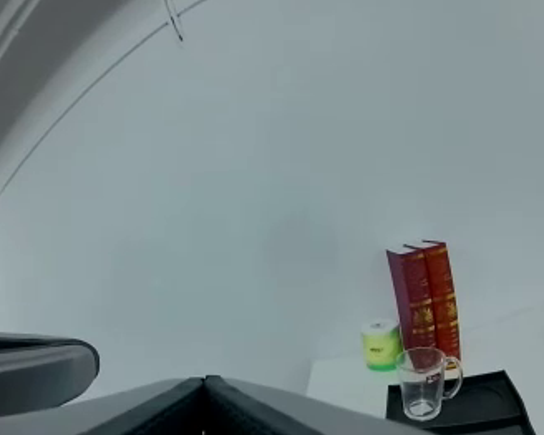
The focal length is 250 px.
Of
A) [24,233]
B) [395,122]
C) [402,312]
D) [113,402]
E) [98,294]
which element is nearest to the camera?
[113,402]

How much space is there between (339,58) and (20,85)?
228.0 centimetres

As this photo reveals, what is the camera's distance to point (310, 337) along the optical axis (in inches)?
27.77

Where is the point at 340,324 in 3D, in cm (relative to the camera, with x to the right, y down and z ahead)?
(20.7, 29.7, 69.0)

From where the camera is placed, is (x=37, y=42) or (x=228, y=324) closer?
(x=228, y=324)

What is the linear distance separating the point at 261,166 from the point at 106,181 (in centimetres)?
69.2

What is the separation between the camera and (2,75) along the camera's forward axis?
137.3cm

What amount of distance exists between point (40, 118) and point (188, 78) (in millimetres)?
1176

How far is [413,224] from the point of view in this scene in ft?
2.203

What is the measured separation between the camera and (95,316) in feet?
3.010

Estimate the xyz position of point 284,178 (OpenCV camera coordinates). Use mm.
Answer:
(38, -116, 762)

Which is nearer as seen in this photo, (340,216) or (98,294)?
(340,216)

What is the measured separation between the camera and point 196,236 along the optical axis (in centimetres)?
81.6

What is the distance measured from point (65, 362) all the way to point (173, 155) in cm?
88.0

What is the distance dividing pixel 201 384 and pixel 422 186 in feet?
2.442

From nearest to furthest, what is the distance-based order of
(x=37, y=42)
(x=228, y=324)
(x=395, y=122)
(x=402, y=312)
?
(x=402, y=312) < (x=395, y=122) < (x=228, y=324) < (x=37, y=42)

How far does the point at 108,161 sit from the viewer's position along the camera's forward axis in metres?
0.945

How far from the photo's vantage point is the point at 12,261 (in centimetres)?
117.2

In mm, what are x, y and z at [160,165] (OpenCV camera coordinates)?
(-408, -206, 873)

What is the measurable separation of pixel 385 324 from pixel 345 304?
0.132m

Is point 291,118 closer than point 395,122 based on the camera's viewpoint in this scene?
No

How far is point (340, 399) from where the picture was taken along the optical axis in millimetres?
476

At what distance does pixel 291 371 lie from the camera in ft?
2.324
